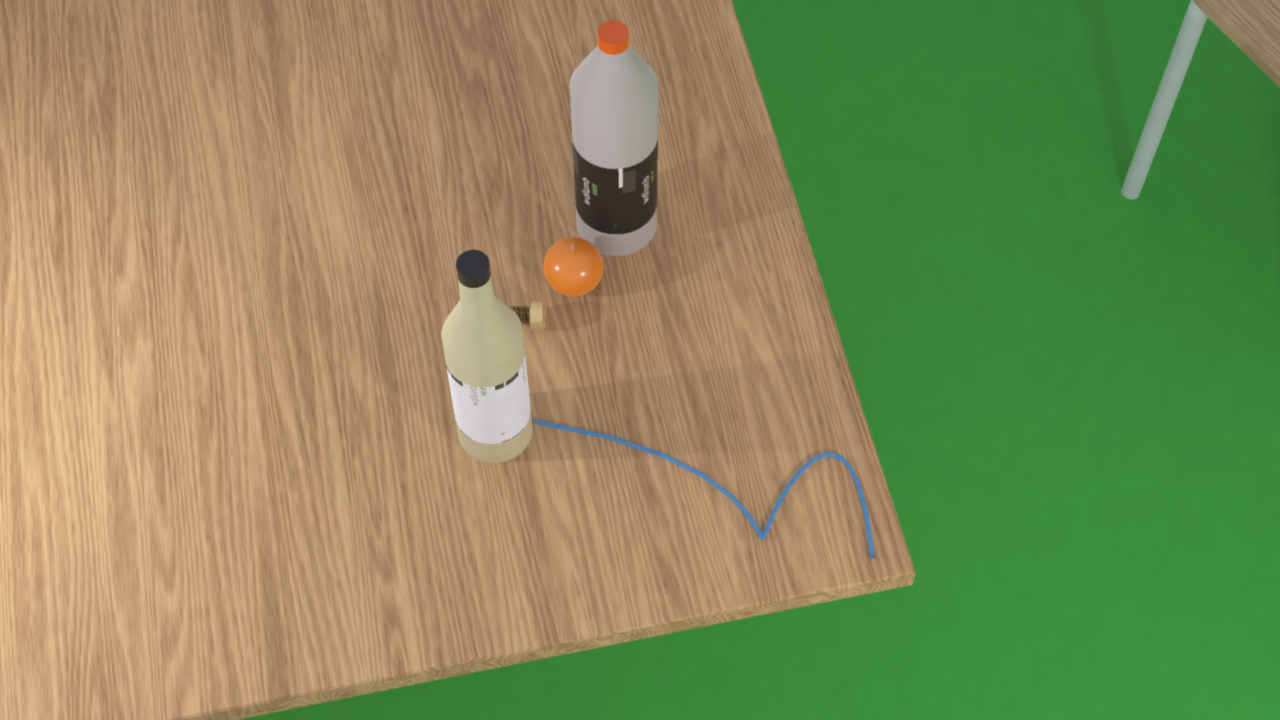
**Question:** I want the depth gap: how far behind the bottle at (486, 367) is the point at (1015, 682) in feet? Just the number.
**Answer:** 2.3

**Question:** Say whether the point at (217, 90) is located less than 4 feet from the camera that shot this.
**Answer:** No.

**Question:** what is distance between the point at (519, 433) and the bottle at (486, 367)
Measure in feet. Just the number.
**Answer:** 0.5

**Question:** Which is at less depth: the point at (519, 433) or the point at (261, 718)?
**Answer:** point at (519, 433)

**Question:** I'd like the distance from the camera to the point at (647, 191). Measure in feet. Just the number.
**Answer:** 6.4

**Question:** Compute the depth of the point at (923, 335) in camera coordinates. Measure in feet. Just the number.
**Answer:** 8.9

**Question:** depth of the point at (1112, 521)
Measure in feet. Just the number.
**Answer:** 8.4

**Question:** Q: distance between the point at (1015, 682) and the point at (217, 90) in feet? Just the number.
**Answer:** 4.1

